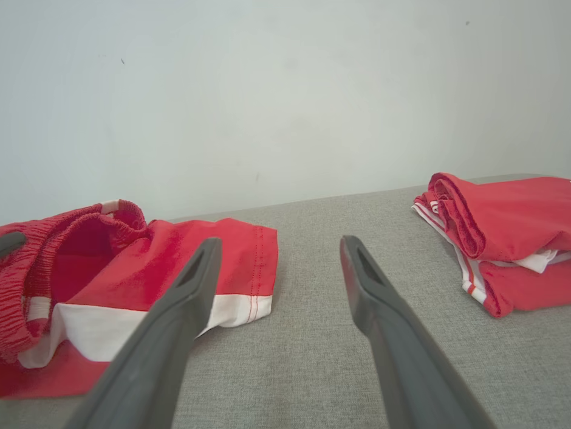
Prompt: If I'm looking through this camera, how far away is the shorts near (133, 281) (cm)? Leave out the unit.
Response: 23

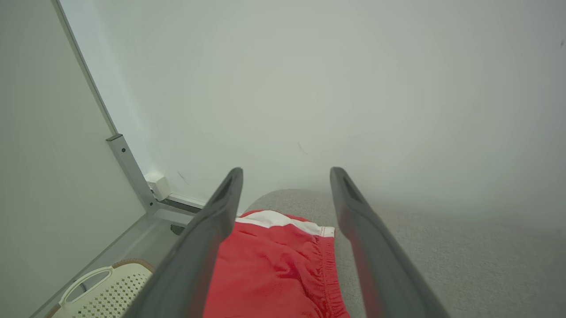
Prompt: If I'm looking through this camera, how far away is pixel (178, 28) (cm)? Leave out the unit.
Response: 50

